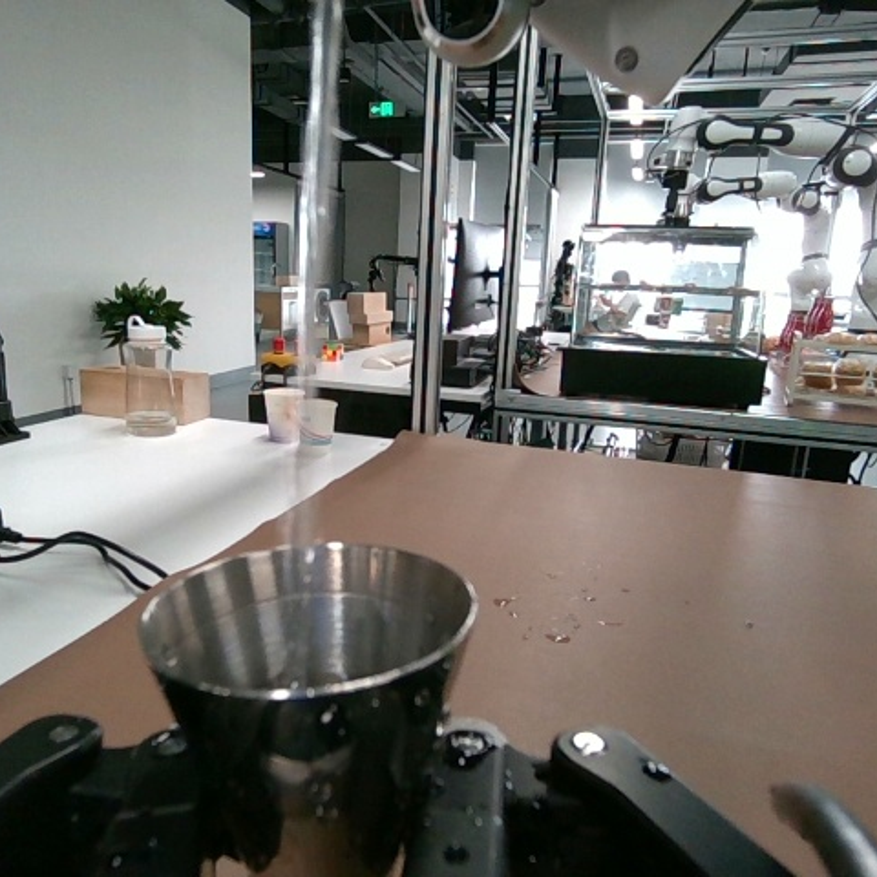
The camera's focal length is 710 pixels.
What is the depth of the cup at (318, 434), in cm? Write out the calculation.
True size ≈ 9.2 cm
Opposite edges: (318, 399), (318, 454)
Size in pixels = 454 - 399 = 55 px
Depth = focal length · true size / size in pixels = 710 · 9.2 / 55 = 118.8 cm
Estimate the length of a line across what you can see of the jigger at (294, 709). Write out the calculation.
True size ≈ 3.8 cm
Opposite edges: (172, 709), (443, 709)
Size in pixels = 443 - 172 = 271 px
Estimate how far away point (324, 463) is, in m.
1.139
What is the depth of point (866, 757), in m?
0.454
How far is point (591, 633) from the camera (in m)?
0.603
